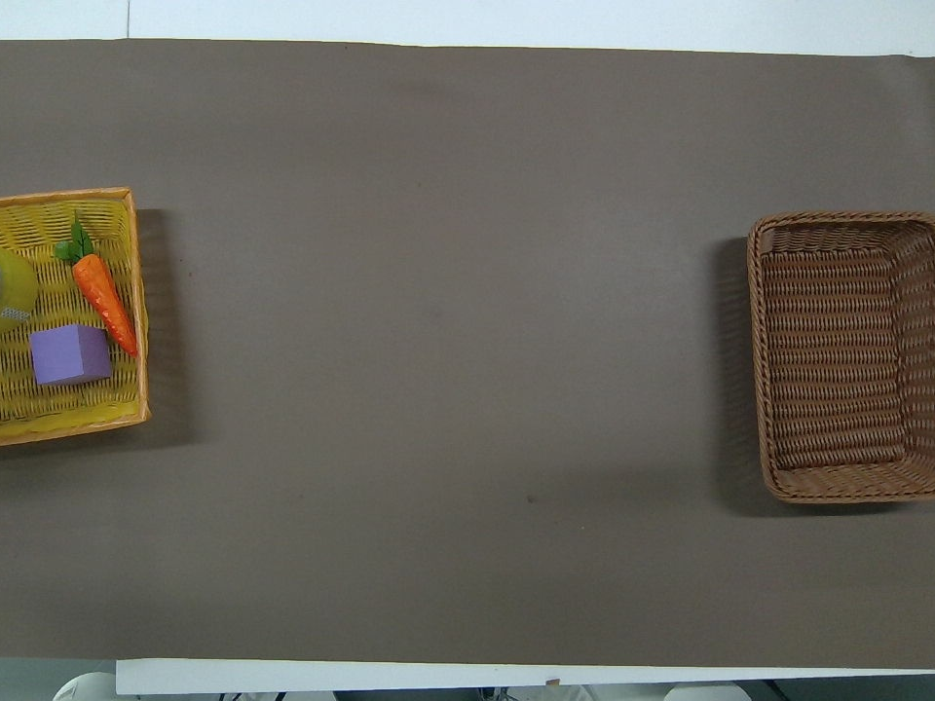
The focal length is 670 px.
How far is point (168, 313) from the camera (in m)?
0.85
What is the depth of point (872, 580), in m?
0.83
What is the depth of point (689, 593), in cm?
82.6
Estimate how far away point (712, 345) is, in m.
0.85
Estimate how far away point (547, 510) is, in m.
0.84
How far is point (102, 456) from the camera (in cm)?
83.7
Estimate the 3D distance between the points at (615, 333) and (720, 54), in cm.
40.2
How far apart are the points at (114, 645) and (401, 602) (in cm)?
35.3
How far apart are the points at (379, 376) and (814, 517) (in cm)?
57.5
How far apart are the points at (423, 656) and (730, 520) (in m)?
0.42
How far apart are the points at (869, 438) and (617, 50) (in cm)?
59.0
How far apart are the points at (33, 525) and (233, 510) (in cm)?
24.4
